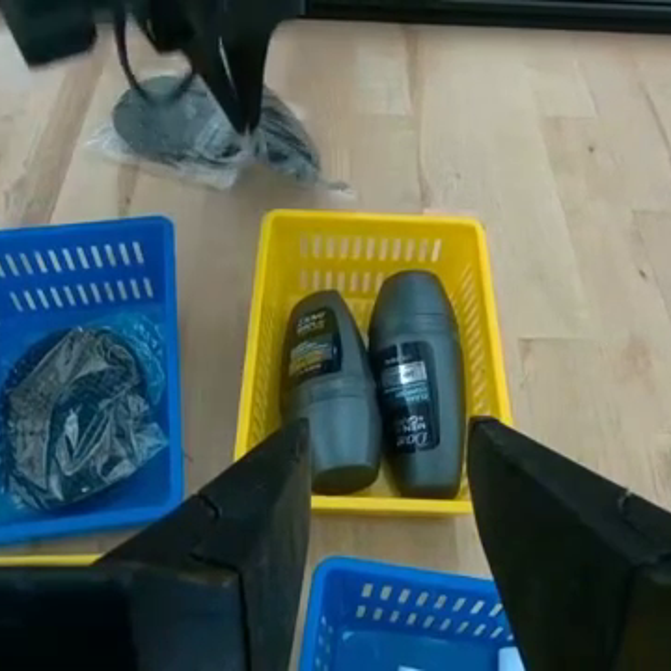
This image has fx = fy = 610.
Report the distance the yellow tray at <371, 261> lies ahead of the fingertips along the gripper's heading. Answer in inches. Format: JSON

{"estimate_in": 8.8}

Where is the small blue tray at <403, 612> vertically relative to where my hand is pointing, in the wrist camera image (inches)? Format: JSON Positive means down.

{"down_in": 5.0}

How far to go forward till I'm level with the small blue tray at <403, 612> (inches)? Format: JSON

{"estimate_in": 3.5}

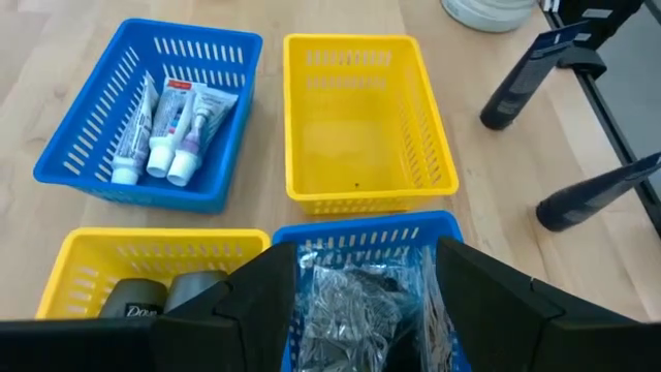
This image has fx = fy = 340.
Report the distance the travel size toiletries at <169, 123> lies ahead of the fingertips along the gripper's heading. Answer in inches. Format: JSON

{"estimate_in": 6.8}

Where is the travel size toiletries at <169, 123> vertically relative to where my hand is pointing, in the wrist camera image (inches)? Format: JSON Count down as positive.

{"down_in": -0.5}

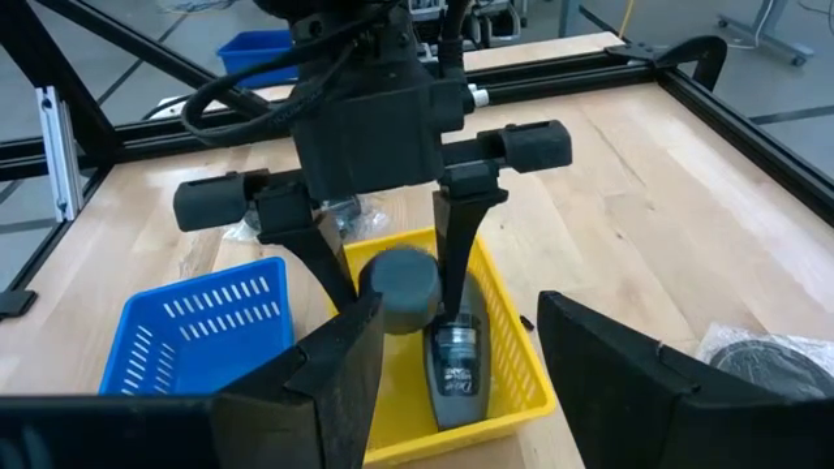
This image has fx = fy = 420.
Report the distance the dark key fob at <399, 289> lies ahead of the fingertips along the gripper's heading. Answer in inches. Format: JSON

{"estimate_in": 3.2}

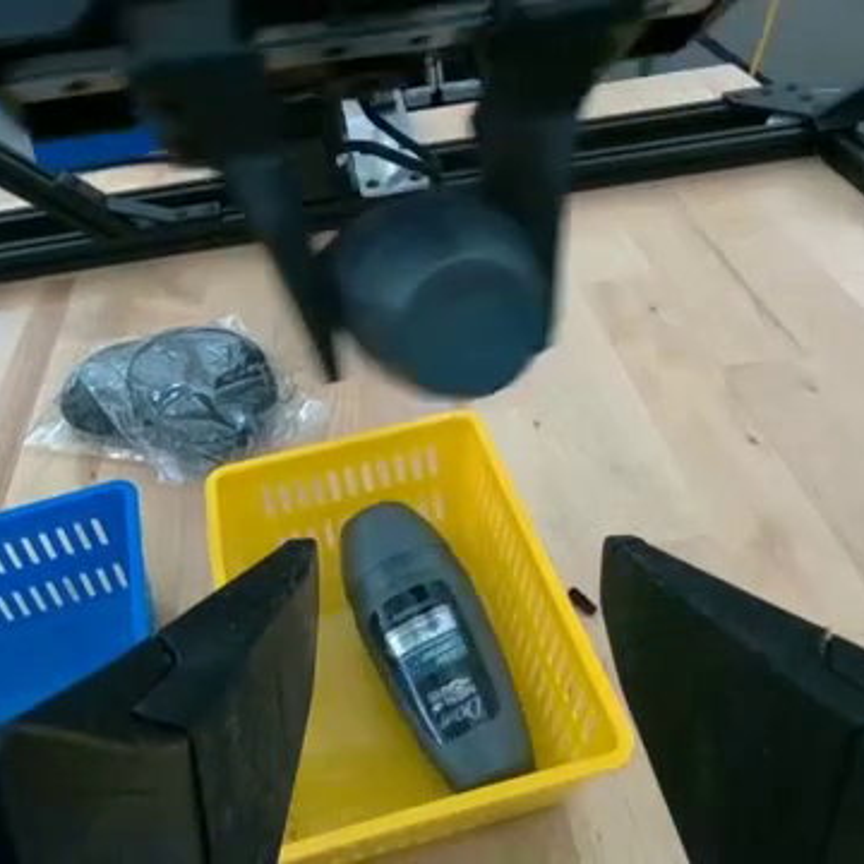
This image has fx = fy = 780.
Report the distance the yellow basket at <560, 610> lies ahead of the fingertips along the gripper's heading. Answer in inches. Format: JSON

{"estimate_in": 4.7}

